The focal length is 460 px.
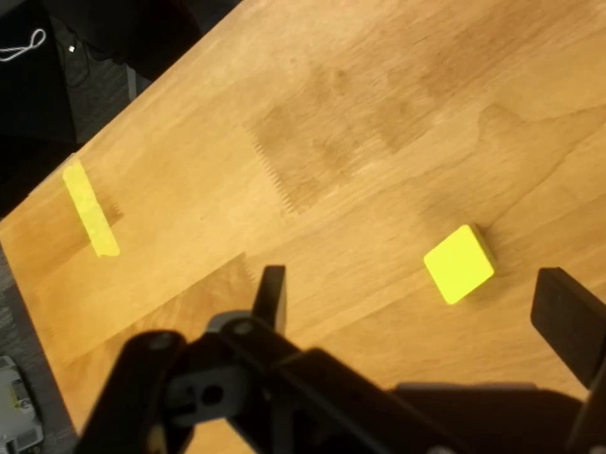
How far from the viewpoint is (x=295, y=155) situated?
308 mm

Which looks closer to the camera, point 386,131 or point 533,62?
point 533,62

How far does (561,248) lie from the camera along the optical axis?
240 millimetres

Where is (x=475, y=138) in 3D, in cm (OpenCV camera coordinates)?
(9.7, -5.0, 25.7)

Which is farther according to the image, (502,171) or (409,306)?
(409,306)

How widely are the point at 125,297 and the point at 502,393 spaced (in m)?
0.343

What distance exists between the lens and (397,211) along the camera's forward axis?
0.913ft

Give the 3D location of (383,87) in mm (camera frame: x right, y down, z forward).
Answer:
(49, -84, 279)

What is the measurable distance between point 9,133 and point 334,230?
129.6 centimetres

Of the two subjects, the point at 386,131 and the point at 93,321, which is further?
the point at 93,321

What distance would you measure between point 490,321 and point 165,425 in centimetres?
21.5

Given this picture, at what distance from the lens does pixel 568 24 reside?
234mm

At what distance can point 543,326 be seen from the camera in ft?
0.494

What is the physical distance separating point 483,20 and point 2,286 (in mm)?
1887

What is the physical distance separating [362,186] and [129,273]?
8.16 inches

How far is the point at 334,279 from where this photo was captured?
29.8cm

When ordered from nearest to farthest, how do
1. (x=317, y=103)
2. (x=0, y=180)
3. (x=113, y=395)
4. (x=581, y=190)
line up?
(x=113, y=395) → (x=581, y=190) → (x=317, y=103) → (x=0, y=180)

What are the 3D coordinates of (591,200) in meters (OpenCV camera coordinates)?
(0.149, -0.014, 0.233)

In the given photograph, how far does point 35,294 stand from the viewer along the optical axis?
431 millimetres

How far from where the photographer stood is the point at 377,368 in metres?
0.288

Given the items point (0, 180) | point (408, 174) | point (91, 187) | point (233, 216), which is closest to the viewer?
point (408, 174)

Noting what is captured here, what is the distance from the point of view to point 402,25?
272 millimetres

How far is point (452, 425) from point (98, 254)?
0.368 m
